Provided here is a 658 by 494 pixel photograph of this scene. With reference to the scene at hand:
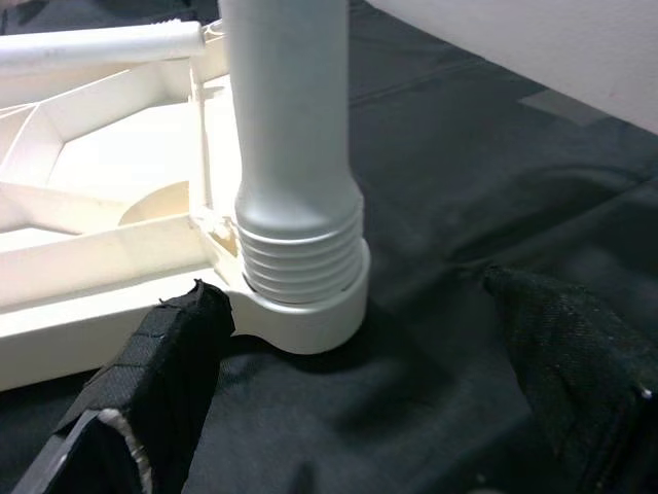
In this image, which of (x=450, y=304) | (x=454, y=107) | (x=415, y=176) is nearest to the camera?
(x=450, y=304)

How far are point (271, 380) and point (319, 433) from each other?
3.4 centimetres

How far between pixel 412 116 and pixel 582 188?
151 mm

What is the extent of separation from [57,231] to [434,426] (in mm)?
247

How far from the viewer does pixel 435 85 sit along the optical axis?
1.363 feet

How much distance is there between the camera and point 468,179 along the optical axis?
304 mm

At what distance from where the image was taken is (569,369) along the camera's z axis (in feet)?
0.239

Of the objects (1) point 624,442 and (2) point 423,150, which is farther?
(2) point 423,150

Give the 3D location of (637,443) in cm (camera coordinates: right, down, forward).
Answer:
(4.3, 2.8, 6.0)

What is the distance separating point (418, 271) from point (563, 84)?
0.910ft

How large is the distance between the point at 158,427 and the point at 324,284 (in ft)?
0.363

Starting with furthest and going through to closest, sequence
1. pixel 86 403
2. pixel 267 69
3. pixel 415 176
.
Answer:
pixel 415 176, pixel 267 69, pixel 86 403

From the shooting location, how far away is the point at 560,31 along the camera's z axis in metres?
0.378

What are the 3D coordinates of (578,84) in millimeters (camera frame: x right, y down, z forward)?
(222, -149, 381)

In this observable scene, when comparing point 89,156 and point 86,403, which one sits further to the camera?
point 89,156

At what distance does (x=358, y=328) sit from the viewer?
0.216 m

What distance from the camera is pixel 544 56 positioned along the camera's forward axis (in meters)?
0.399

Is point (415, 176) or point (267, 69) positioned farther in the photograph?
point (415, 176)

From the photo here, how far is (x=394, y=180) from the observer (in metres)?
0.306

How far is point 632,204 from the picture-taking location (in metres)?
0.281

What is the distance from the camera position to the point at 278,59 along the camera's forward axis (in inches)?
4.74

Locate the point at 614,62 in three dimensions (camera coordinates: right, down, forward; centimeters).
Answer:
(23.3, -15.6, 35.0)

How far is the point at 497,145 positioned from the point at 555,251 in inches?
4.67
